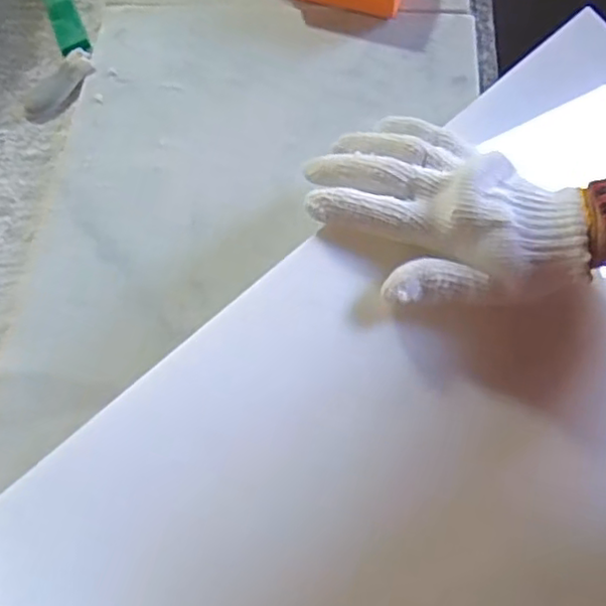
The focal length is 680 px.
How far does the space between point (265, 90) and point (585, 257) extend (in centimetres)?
26.0

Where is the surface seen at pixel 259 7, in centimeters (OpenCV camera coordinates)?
(-3.7, -24.5, 53.8)

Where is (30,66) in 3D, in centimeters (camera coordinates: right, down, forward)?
(-22.2, -19.2, 53.8)

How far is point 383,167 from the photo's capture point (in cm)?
40.1

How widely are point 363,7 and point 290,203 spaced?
18.6cm

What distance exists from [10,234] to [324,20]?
0.950ft

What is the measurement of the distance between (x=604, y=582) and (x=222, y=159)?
0.354 m

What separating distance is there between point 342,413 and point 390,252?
0.317ft

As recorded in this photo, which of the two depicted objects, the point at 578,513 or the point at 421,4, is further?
the point at 421,4

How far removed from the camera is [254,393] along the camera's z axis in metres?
0.354

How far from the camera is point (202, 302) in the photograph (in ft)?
1.449

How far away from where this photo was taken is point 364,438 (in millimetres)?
370

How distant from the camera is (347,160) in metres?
0.406

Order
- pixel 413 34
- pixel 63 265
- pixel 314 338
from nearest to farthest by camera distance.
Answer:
pixel 314 338 → pixel 63 265 → pixel 413 34

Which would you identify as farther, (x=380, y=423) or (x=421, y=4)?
(x=421, y=4)

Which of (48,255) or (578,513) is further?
(48,255)

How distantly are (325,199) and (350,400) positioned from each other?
11.2 cm

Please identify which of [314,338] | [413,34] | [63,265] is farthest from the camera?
[413,34]

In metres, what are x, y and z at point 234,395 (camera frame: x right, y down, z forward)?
(-0.034, 0.045, 0.350)

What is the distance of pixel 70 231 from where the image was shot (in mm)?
468

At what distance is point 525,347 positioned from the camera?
0.404 metres

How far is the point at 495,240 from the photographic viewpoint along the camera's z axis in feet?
1.252

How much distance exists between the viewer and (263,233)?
457 mm
